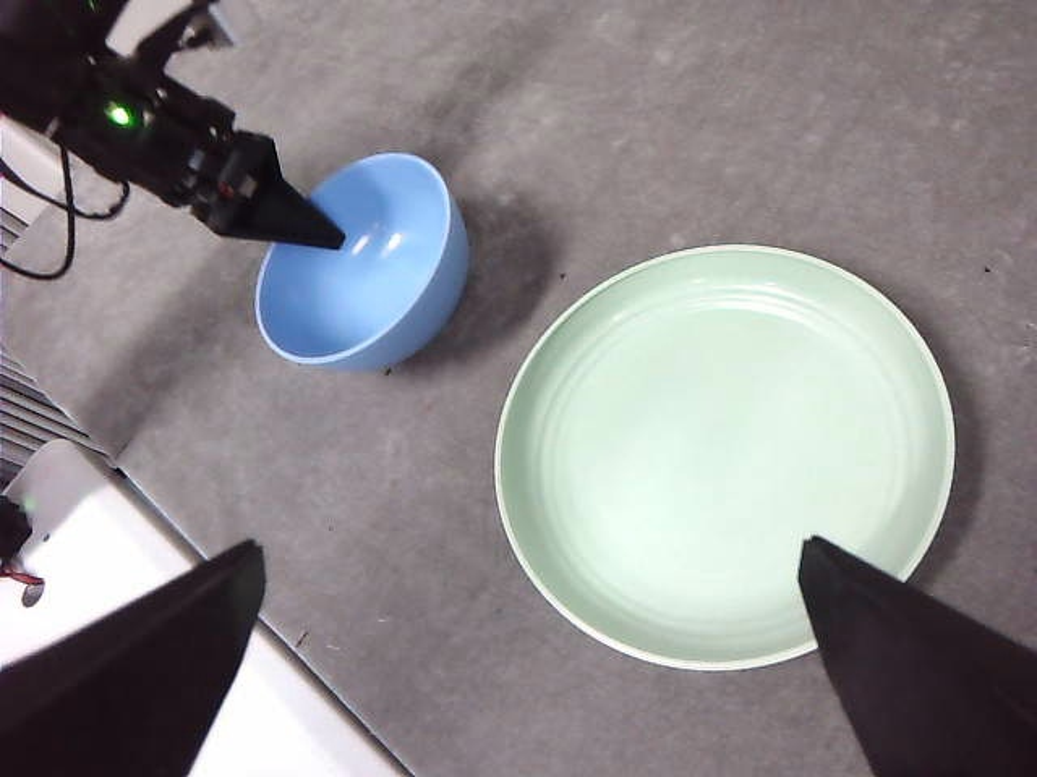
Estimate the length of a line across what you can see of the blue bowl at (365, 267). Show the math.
Physical size ≈ 13.0 cm
Opposite edges: (300, 363), (439, 175)
Size in the image = √((439 - 300)² + (363 - 175)²) = 234 px
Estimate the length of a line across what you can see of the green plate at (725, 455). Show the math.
Physical size ≈ 19.5 cm
Opposite edges: (539, 592), (905, 316)
Size in the image = √((905 - 539)² + (592 - 316)²) = 458 px
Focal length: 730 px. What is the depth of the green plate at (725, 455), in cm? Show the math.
Distance from the camera = focal length × physical size / size in the image = 730 × 19.5 / 458 = 31.1 cm
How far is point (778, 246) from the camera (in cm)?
37.9
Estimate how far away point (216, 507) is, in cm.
44.6
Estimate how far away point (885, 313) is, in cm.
31.5
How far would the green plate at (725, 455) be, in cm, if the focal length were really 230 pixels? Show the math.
Distance from the camera = focal length × physical size / size in the image = 230 × 19.5 / 458 = 9.8 cm
